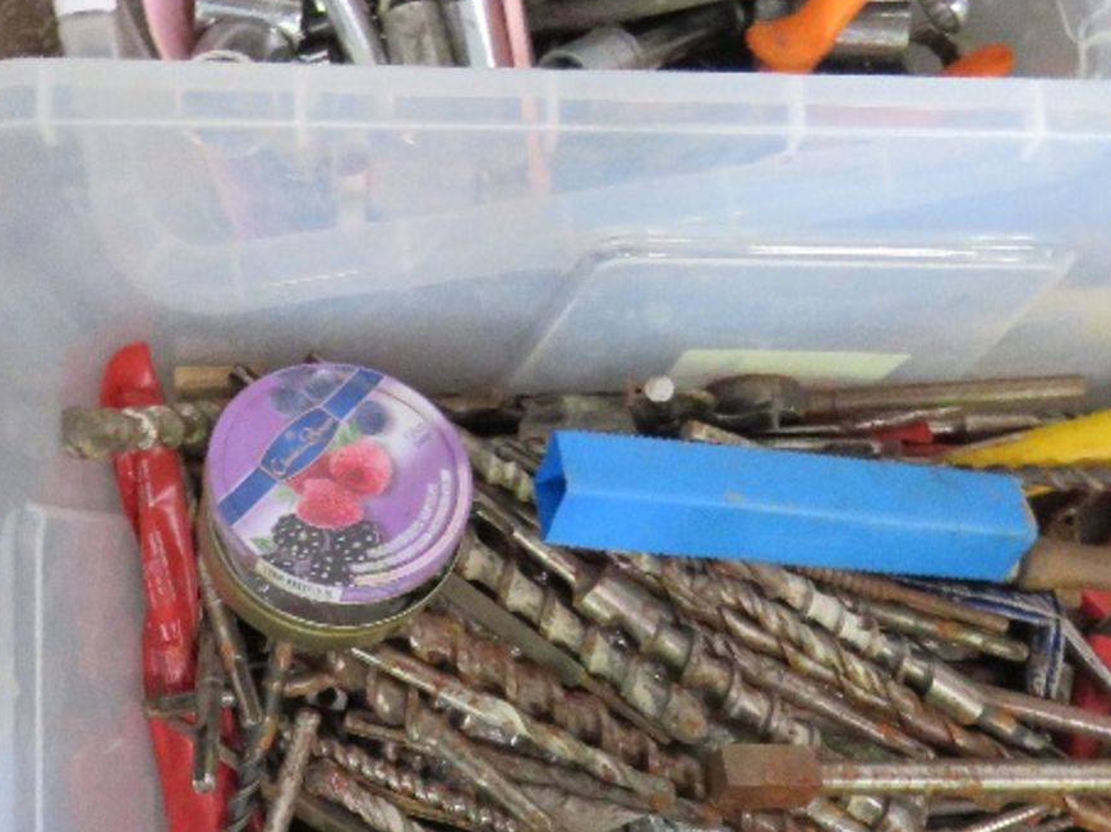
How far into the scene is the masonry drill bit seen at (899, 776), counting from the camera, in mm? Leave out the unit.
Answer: 768
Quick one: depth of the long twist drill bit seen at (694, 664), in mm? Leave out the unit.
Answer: 764
